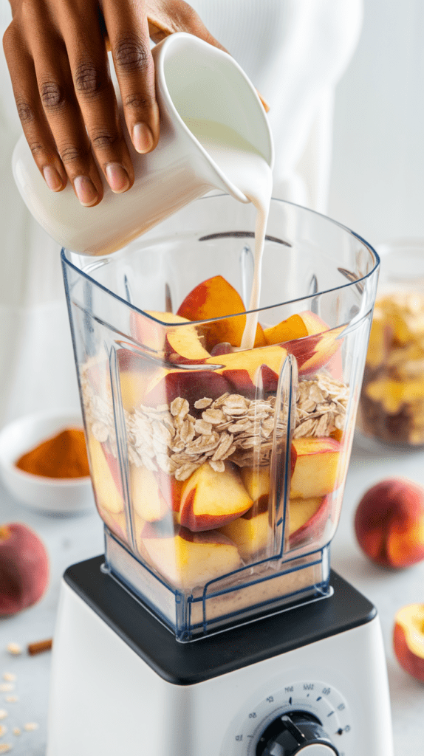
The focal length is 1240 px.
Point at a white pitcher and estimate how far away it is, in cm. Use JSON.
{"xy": [168, 162], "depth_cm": 62.7}
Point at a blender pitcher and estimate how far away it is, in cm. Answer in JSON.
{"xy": [222, 407], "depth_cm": 64.3}
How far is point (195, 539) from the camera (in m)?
0.664
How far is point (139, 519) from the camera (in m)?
0.692
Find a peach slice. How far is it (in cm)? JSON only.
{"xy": [190, 556], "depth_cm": 66.7}
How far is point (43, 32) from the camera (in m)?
0.670
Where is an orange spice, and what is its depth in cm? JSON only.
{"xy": [58, 457], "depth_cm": 104.9}
